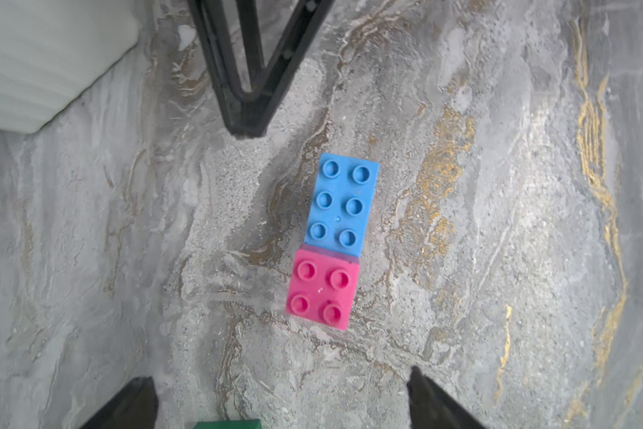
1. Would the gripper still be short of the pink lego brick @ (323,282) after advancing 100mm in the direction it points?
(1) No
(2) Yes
(1) No
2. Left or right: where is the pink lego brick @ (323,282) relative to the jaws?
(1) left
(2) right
(2) right
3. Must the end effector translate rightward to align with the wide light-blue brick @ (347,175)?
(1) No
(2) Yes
(2) Yes
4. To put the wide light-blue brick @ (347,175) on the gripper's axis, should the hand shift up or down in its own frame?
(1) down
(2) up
(2) up
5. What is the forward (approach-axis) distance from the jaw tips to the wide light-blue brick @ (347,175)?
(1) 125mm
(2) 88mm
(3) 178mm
(2) 88mm
